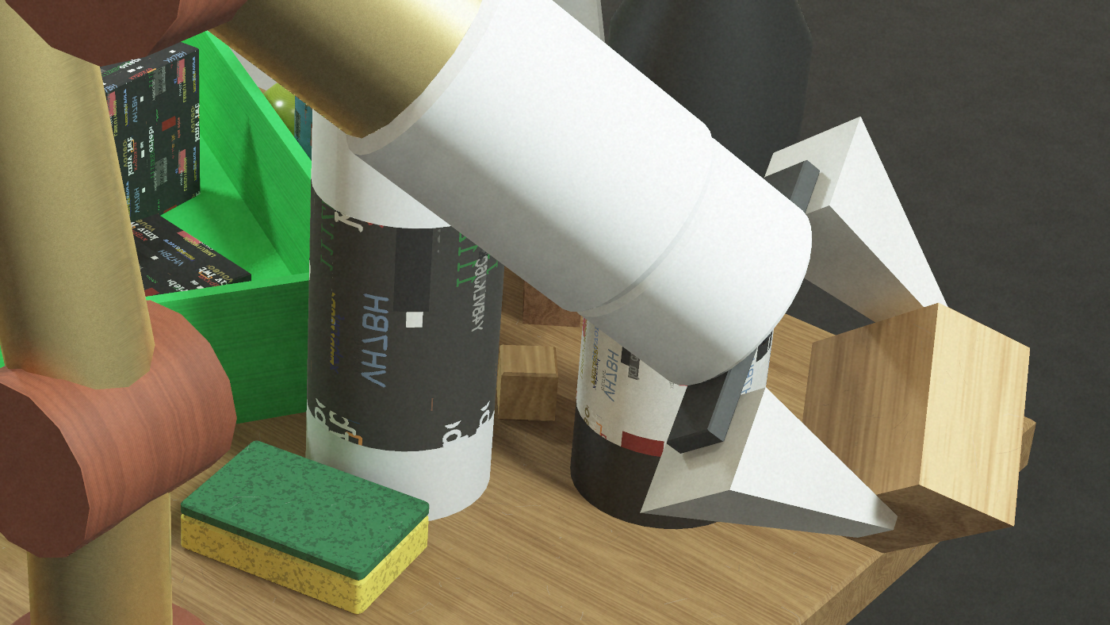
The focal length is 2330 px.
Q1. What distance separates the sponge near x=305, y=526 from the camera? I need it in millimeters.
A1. About 1025mm.

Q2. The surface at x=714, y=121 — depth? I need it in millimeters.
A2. About 978mm.

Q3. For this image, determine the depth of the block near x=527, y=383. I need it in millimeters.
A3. About 1143mm.

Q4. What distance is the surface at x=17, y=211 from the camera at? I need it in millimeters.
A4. About 806mm.

